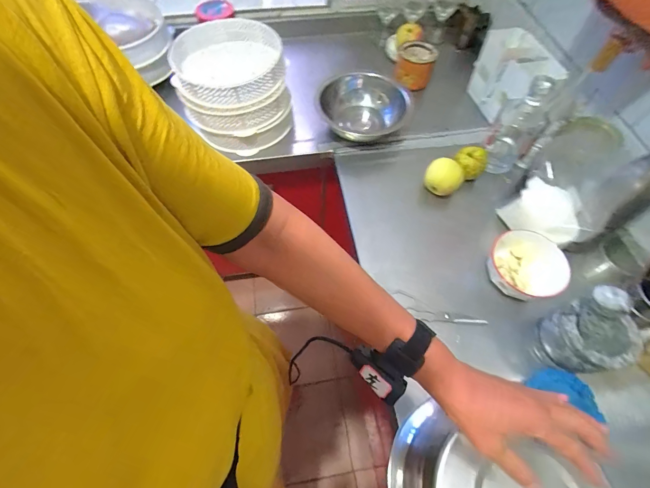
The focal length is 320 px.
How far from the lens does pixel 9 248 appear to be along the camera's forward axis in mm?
146

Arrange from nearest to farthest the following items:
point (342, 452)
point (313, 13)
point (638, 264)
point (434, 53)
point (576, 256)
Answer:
point (638, 264)
point (576, 256)
point (434, 53)
point (313, 13)
point (342, 452)

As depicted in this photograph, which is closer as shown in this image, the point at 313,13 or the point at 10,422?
the point at 10,422

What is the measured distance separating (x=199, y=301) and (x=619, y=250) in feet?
2.305

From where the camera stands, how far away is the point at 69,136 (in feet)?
0.549

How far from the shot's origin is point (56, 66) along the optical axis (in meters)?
0.165

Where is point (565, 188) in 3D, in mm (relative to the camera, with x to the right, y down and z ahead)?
(435, -100, 582)

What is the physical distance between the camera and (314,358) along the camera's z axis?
1.229 m

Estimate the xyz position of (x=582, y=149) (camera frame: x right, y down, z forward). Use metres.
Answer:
(0.451, -0.166, 0.563)

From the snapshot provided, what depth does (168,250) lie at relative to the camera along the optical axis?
0.230 m

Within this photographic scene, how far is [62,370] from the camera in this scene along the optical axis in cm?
16.5

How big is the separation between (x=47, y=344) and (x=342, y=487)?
1.172 m

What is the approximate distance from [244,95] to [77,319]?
0.573 meters

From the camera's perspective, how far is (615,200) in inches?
20.14

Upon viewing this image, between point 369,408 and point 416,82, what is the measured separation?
1044mm

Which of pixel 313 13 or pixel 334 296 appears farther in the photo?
pixel 313 13

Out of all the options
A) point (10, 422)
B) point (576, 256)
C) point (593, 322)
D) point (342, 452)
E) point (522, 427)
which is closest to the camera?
point (10, 422)

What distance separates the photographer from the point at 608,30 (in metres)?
0.571

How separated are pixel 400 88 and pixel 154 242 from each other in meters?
0.687

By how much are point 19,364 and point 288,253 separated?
20.8cm

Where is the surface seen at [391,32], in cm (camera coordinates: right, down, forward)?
(18.3, -58.0, 88.3)

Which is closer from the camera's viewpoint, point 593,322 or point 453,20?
point 593,322

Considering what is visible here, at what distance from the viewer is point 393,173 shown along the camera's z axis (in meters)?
0.737
